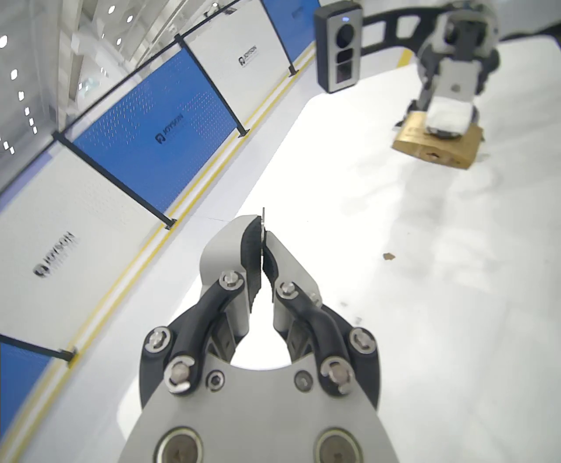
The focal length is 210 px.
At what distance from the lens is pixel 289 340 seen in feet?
0.297

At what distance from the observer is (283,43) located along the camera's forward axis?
2.754 meters

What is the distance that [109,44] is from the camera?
2859 millimetres

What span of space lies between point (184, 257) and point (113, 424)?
1118 mm

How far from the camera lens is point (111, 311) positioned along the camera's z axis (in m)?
1.756

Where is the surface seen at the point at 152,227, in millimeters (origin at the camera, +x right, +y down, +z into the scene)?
(-1100, -60, 2029)

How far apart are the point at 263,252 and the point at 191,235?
1836 millimetres

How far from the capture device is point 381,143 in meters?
0.407

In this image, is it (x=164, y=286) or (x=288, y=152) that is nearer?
(x=288, y=152)

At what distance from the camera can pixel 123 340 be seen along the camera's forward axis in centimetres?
148.2

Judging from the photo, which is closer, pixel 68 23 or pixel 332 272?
pixel 332 272

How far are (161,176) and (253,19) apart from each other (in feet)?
7.323

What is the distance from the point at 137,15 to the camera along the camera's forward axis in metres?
2.873

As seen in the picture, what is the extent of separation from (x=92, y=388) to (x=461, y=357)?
207.3 cm

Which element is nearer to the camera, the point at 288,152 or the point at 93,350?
the point at 288,152

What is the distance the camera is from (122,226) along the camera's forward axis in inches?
72.25

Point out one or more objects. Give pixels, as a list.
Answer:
- lock (439, 149)
- key (263, 218)

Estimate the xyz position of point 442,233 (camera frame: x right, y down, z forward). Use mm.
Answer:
(225, -1, 256)
